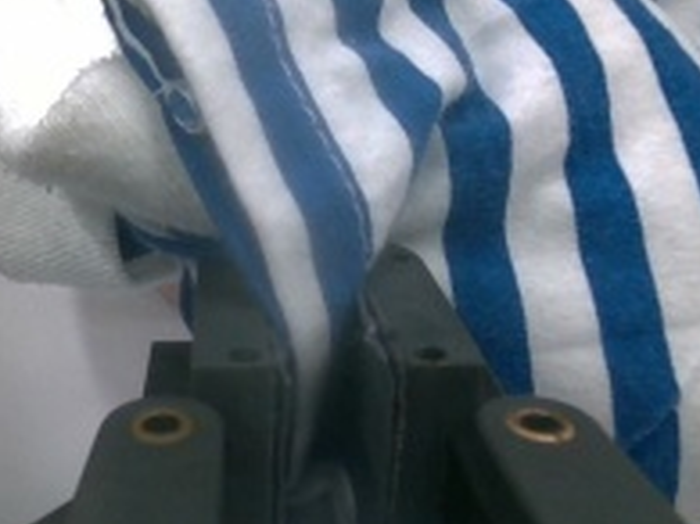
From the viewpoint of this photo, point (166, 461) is 63 mm away.
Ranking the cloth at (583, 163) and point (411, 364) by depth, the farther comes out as the cloth at (583, 163).
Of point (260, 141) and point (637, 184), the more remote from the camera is point (637, 184).
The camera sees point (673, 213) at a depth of 116 mm.
